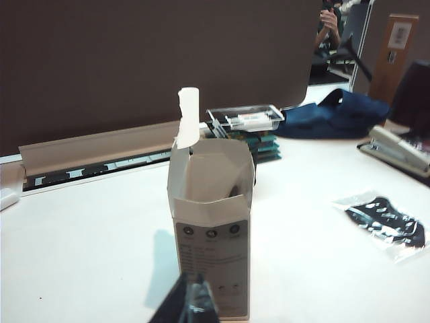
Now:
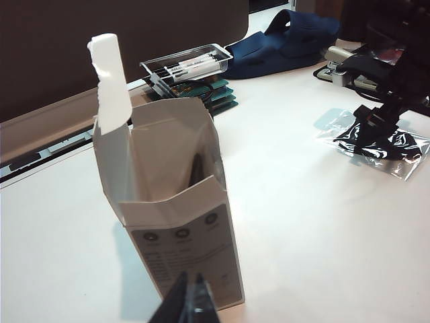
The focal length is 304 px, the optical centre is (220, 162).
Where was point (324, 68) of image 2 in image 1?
[368, 144]
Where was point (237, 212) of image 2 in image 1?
[259, 247]
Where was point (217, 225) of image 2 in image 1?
[238, 236]
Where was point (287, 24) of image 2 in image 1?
[340, 101]
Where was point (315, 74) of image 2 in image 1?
[358, 147]
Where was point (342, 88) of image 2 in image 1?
[382, 164]
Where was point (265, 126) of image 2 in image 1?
[300, 182]
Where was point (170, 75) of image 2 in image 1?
[228, 123]
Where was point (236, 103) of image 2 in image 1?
[280, 157]
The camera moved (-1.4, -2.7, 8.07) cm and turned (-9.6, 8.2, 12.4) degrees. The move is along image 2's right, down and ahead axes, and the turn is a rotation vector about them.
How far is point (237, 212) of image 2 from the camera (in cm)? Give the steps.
Match in image 1: (259, 247)
Lens distortion: small
Corrected for the turn = (259, 247) rotated by (9.6, -8.2, -12.4) degrees = (226, 188)
Disparity in y = 188 - 212 = -24 px
Pixels from centre = 188 - 162 = 26 px
Depth = (focal length * move down - pixels from centre * move ahead) / disparity = (304 * (-2.7) - 26 * 8.07) / (-24) = (-820.8 - 209.82) / (-24) = -1030.62 / (-24) = 42.9 cm
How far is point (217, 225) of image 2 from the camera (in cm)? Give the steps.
Match in image 1: (238, 236)
Lens distortion: small
Corrected for the turn = (238, 236) rotated by (9.6, -8.2, -12.4) degrees = (204, 183)
Disparity in y = 183 - 225 = -42 px
Pixels from centre = 183 - 162 = 21 px
Depth = (focal length * move down - pixels from centre * move ahead) / disparity = (304 * (-2.7) - 21 * 8.07) / (-42) = (-820.8 - 169.47) / (-42) = -990.27 / (-42) = 23.6 cm
